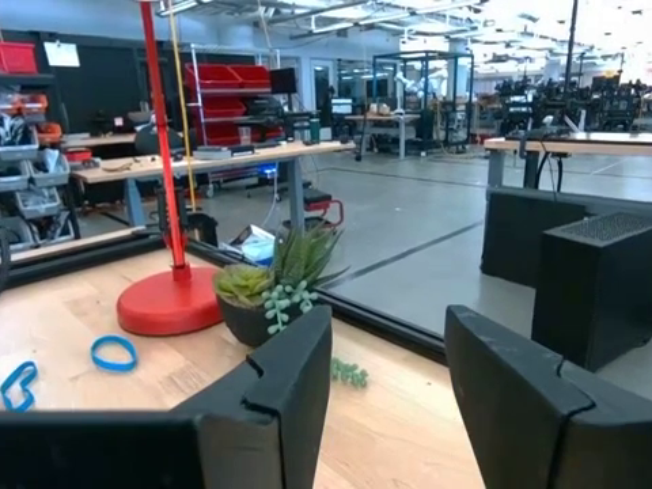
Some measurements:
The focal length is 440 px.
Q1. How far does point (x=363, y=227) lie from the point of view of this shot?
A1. About 364.6 centimetres.

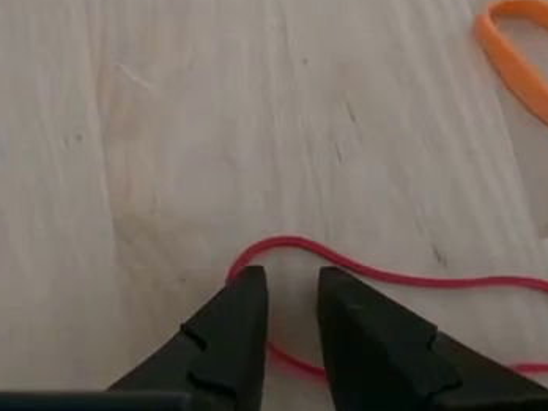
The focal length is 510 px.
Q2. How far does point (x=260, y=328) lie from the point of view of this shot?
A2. About 8.7 centimetres.

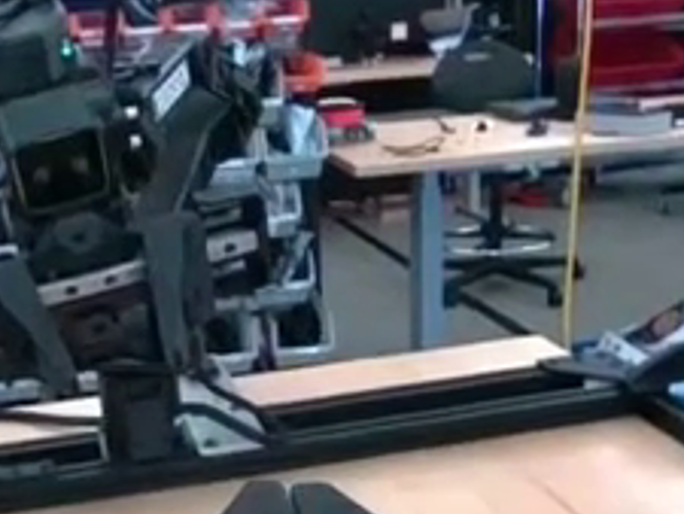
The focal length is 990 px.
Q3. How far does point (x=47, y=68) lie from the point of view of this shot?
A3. About 46.1 centimetres.

